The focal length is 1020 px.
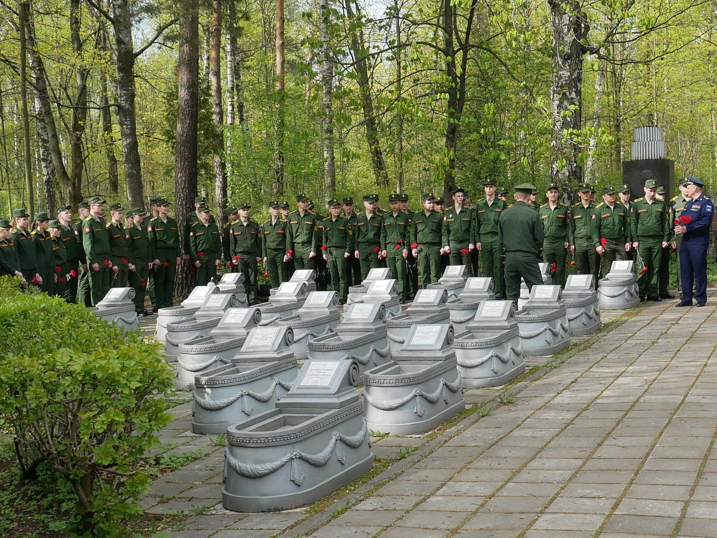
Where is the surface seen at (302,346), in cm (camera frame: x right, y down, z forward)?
(-68, 98, 1279)

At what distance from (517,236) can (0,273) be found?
9546 millimetres

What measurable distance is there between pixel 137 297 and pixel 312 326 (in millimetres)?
9005

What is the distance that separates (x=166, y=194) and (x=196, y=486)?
41.9 m

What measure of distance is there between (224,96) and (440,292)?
58.5ft

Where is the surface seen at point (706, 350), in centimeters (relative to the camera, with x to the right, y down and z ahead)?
(433, 102, 1236)

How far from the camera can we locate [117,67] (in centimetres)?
2325

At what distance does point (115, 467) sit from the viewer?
5695 mm

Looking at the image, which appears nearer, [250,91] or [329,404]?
[329,404]

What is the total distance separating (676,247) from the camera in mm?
18723

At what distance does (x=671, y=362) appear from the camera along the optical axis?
11761 millimetres

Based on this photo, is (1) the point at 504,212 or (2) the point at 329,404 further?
(1) the point at 504,212

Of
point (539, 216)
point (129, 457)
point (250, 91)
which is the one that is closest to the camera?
point (129, 457)

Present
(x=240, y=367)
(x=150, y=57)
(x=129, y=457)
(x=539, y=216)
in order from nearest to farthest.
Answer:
1. (x=129, y=457)
2. (x=240, y=367)
3. (x=539, y=216)
4. (x=150, y=57)

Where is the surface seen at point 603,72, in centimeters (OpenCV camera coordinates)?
(827, -656, 3439)

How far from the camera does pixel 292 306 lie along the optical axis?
1565 cm

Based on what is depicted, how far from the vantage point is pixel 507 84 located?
983 inches

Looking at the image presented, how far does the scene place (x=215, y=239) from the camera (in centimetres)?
2177

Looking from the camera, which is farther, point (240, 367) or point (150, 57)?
point (150, 57)

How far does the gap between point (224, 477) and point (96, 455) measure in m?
1.79

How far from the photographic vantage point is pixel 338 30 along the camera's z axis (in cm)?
1921

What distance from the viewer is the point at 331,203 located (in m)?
21.3

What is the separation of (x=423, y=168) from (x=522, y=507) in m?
26.0
